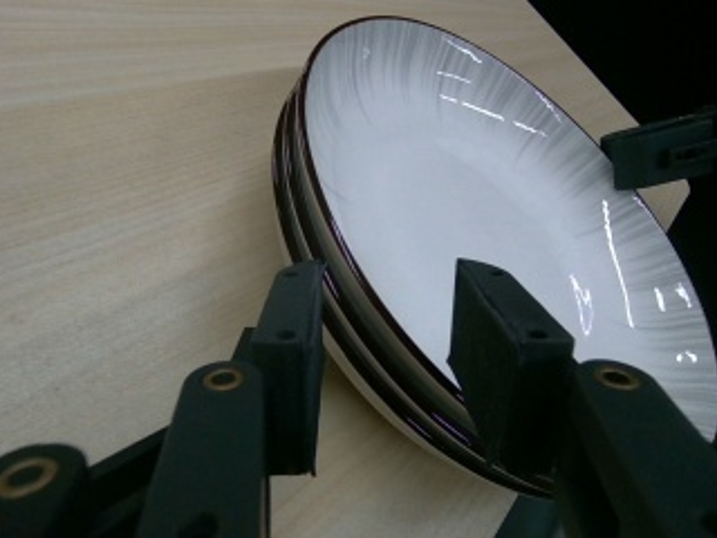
Q1. From this vantage point, how far off is the point at 709,362 in cm? Return JSON.
A1. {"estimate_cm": 18.2}

Q2. what is distance of the point at 334,386 to the camera
In cm, please. Return JSON.
A2. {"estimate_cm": 15.2}

Q3. Please report the distance between the lens and the point at 12,400. In cm, please. Return JSON.
A3. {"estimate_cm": 10.8}

